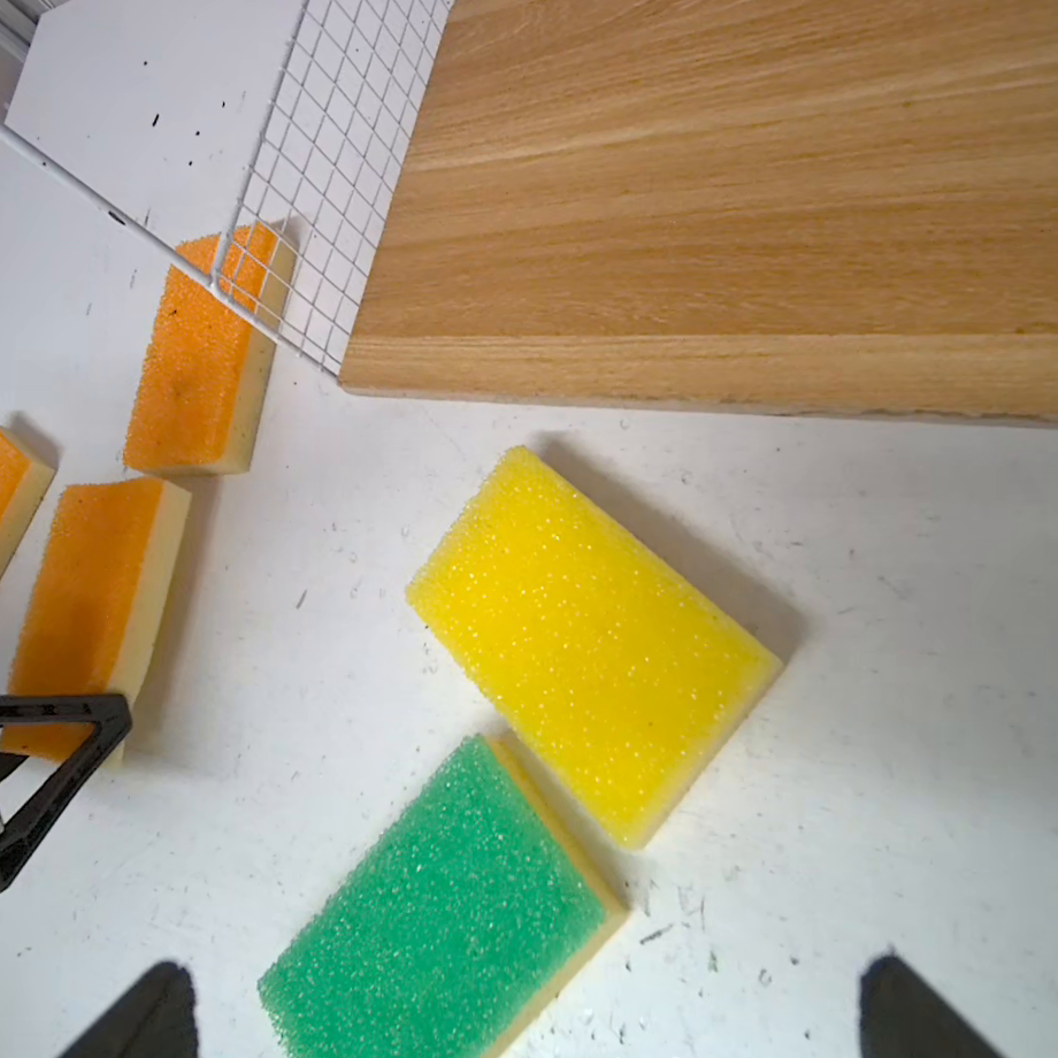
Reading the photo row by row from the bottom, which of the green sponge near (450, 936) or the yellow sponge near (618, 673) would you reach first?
the green sponge
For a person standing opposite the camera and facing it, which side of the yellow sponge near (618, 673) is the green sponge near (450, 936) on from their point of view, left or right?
right
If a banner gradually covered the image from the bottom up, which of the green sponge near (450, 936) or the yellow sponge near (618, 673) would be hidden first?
the green sponge
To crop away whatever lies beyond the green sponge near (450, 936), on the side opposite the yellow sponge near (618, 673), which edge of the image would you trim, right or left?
left
